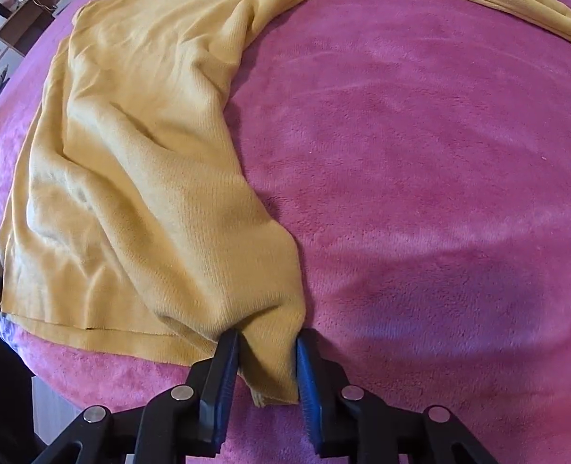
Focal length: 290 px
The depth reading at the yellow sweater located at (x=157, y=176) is 12 centimetres.
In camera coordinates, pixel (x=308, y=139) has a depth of 13 centimetres.
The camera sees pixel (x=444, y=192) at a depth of 11 centimetres.
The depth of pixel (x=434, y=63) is 12 centimetres.
